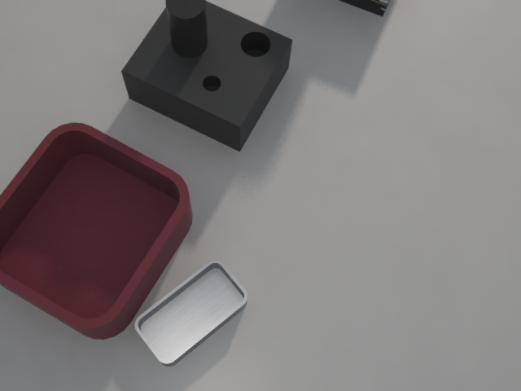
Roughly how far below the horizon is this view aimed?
Approximately 68°.
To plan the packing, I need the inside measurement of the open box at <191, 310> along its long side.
Approximately 72 mm.
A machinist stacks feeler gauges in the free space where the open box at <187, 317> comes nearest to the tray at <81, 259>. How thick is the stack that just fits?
Approximately 6 mm.
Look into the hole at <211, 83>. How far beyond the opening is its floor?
Approximately 15 mm.
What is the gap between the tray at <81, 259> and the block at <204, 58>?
Approximately 51 mm.
